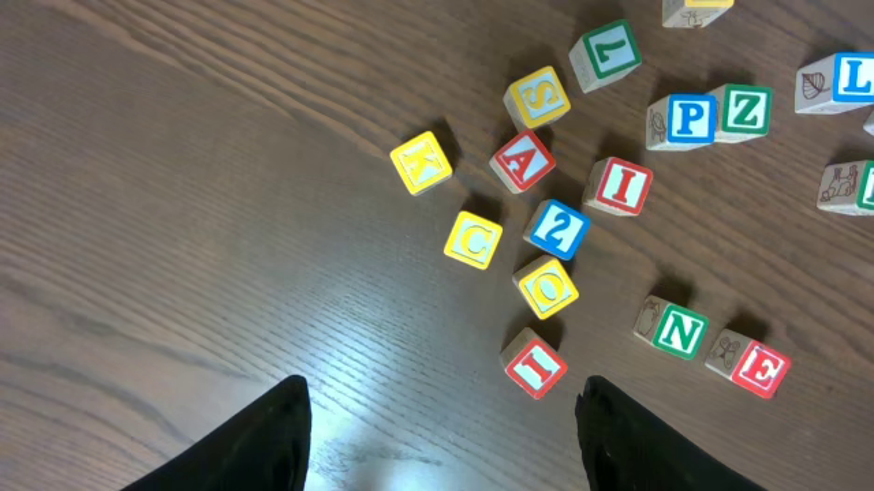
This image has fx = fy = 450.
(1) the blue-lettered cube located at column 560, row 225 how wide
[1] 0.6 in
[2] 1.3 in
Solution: [2] 1.3 in
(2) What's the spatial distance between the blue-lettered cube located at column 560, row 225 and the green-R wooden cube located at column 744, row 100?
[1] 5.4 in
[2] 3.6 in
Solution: [1] 5.4 in
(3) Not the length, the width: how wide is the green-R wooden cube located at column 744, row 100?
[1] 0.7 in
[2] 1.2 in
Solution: [2] 1.2 in
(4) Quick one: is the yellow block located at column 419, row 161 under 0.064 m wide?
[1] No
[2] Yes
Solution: [2] Yes
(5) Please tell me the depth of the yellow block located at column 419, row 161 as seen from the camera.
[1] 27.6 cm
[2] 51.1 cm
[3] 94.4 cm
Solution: [1] 27.6 cm
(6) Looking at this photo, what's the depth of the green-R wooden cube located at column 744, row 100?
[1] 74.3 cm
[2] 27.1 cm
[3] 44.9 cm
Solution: [2] 27.1 cm
